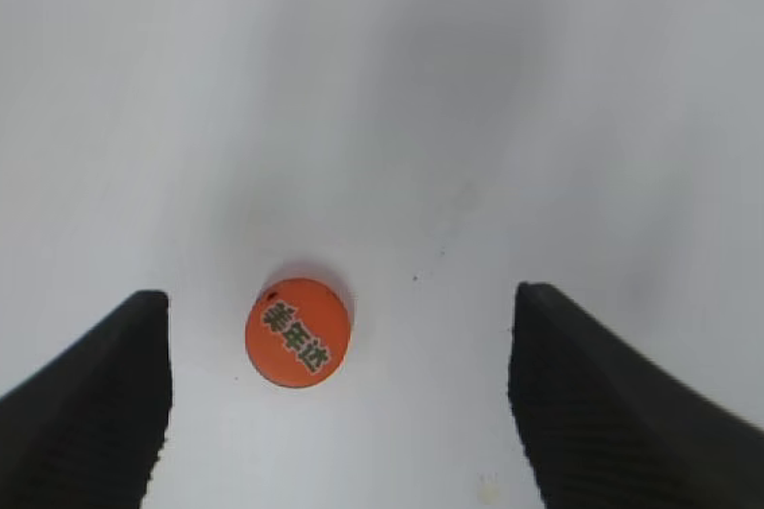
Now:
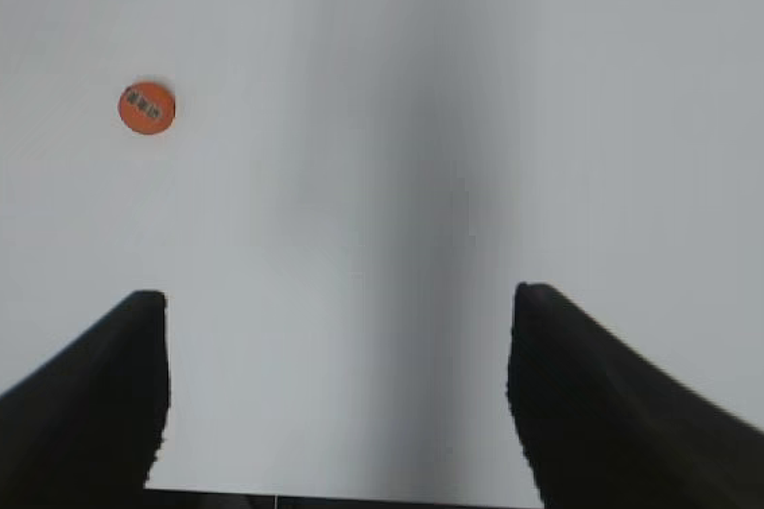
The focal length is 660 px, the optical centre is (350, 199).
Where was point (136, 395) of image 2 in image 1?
on the gripper
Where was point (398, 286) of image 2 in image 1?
out of view
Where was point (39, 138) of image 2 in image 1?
hidden
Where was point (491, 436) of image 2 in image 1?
out of view
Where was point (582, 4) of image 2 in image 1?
out of view
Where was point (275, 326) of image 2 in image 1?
out of view
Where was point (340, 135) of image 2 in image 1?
hidden
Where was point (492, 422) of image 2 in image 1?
out of view
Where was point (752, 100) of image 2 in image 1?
out of view
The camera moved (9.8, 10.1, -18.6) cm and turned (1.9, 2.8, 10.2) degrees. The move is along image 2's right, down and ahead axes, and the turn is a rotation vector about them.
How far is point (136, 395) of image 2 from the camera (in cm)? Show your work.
Match in image 1: it moves with the camera, so can't triangulate
Estimated depth ≈ 10.2 cm
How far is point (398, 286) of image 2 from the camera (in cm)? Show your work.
Match in image 1: out of view, so can't triangulate
Estimated depth ≈ 37.7 cm
